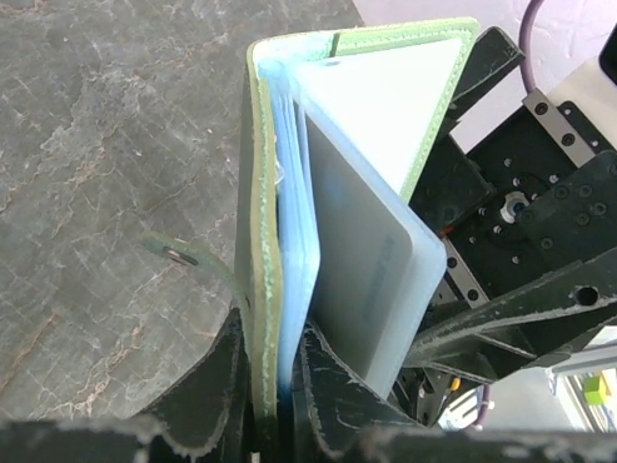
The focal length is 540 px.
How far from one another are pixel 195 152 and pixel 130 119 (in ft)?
0.165

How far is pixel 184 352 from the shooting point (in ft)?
0.972

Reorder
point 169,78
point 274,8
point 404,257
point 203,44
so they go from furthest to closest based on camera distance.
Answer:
point 274,8
point 203,44
point 169,78
point 404,257

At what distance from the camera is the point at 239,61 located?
43.9 centimetres

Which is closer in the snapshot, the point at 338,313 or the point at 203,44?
the point at 338,313

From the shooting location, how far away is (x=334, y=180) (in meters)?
0.111

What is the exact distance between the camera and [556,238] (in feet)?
0.815

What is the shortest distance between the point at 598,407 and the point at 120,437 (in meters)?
1.087

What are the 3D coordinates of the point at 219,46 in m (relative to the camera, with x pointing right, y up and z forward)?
(-0.070, 0.144, 0.425)

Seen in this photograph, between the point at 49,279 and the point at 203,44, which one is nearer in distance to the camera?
the point at 49,279

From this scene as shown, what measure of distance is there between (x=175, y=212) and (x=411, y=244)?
251mm

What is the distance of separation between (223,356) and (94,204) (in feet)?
0.679

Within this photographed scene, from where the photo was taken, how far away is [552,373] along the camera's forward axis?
0.800 m

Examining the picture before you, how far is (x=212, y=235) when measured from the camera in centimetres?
34.5

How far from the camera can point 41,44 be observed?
29.1 centimetres

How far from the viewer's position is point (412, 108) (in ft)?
0.497

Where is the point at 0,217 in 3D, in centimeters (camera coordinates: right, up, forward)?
(-14.1, 0.7, 24.0)

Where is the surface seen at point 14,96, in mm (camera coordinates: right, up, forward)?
(-149, 68, 267)

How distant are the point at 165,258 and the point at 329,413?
0.800 feet

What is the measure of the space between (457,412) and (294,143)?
0.483 meters

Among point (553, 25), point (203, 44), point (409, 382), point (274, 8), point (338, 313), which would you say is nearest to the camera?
point (338, 313)

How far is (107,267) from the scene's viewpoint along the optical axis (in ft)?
0.905

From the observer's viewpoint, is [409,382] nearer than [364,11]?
Yes
